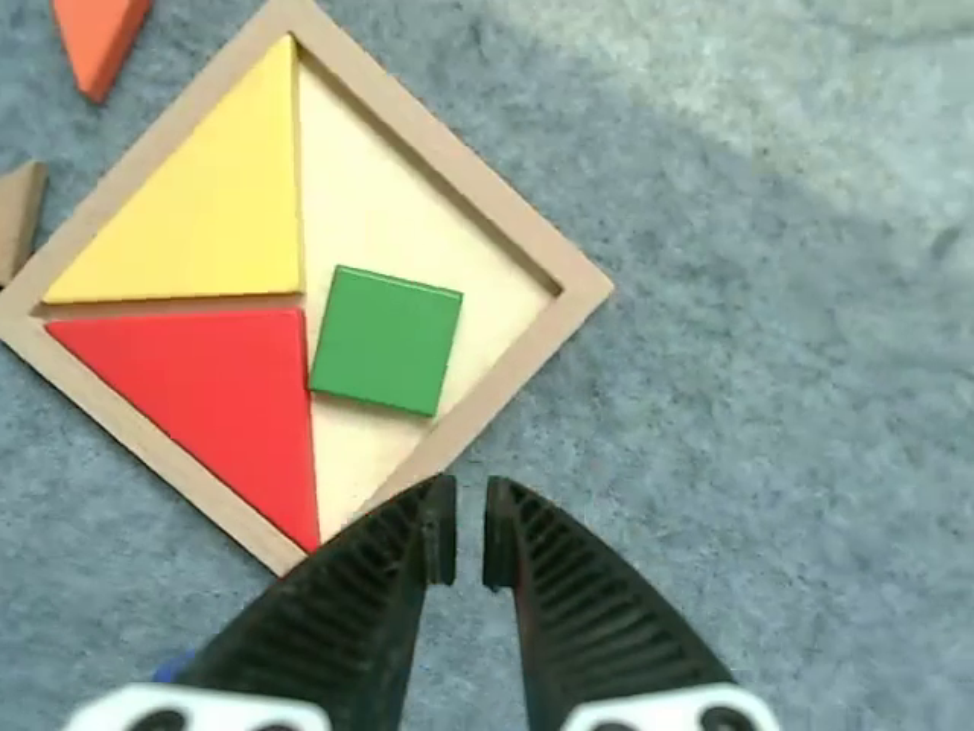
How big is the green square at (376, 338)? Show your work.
True span: about 3.5 cm
Edge pixels: (322, 326), (449, 356)
Span in pixels = sqrt((449 - 322)^2 + (356 - 326)^2) = 130 px
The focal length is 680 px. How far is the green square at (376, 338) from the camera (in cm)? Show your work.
Depth = focal length * true span / span in pixels = 680 * 3.5 / 130 = 18.3 cm
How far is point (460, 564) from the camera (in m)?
0.20
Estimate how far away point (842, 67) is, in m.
0.19
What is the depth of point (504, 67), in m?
0.19
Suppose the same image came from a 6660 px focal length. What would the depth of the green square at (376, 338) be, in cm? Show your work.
Depth = focal length * true span / span in pixels = 6660 * 3.5 / 130 = 179.3 cm
